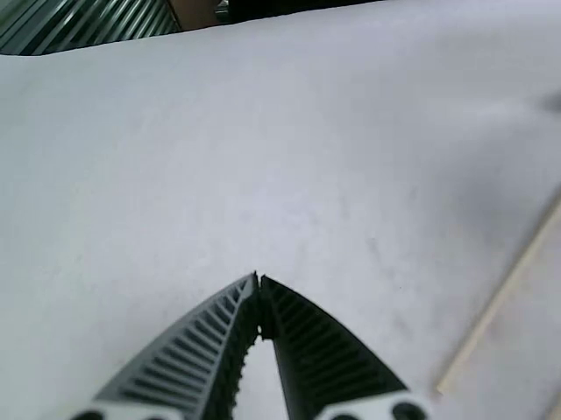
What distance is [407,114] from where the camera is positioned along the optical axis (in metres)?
0.302

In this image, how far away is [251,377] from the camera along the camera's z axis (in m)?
0.214

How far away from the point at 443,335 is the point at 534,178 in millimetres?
116

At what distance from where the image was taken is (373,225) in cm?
25.1

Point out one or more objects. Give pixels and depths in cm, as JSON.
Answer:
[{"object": "bare table", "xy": [264, 131], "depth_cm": 33.5}, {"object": "stray stick", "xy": [500, 297], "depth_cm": 20.5}]

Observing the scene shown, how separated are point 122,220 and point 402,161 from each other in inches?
8.59

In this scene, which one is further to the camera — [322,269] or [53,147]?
[53,147]

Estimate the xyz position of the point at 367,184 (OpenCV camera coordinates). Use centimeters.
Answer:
(5.9, -1.8, 27.2)

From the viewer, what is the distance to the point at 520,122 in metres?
0.268

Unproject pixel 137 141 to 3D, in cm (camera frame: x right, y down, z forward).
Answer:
(-13.7, -6.6, 37.5)

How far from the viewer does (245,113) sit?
35.7 centimetres

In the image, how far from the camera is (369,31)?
1.266 feet

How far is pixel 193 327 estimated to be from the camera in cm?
10.3

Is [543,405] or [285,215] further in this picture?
[285,215]

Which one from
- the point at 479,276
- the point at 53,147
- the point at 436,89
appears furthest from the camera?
the point at 53,147

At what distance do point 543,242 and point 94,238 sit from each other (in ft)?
0.998

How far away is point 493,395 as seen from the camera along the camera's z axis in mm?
180

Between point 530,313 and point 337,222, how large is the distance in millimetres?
116
